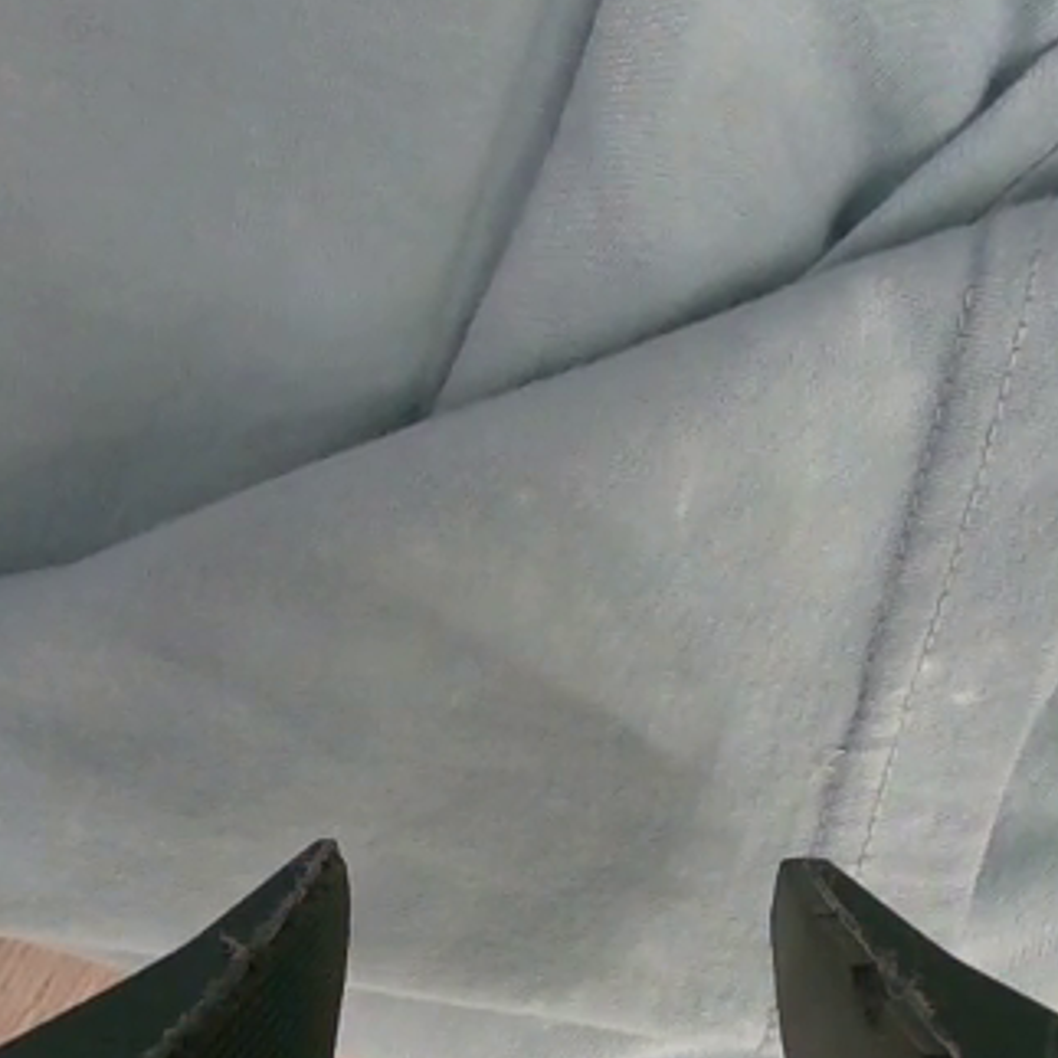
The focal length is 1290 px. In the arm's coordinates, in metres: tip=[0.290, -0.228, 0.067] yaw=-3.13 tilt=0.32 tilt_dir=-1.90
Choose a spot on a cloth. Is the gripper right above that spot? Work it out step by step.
Cloth: at (584, 420)
Where the gripper would land: (548, 735)
Error right in the picture ≈ 0.005 m
Error up in the picture ≈ 0.043 m
Picture right, in the arm's axes = (cos(yaw), sin(yaw)) = (cos(-3.13), sin(-3.13)) = (-1.000, -0.012)
Picture up, in the arm's axes = (-sin(yaw), cos(yaw)) = (0.012, -1.000)
Move = error right · picture right + error up · picture up = 0.005 · (-1.000, -0.012) + 0.043 · (0.012, -1.000) = (-0.004, -0.043) m
New position = tip + move = (0.290, -0.228) + (-0.004, -0.043) = (0.286, -0.271) m
Length of the move = √((-0.004)² + (-0.043)²) = 0.043 m
Lined up (within 0.02 m)? 0.043 ≥ 0.02, so no
